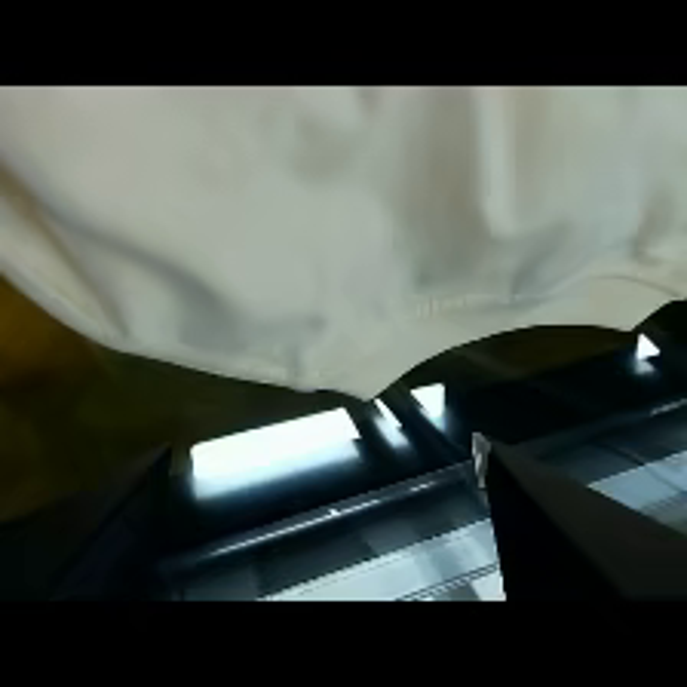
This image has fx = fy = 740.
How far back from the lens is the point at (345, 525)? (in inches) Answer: 13.5 inches
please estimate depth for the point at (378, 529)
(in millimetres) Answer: 353 millimetres
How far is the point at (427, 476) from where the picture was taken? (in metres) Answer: 0.348 metres
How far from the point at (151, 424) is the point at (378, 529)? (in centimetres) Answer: 13.1 centimetres
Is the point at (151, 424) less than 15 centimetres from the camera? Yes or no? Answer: no
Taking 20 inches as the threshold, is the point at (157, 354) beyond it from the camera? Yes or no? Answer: no
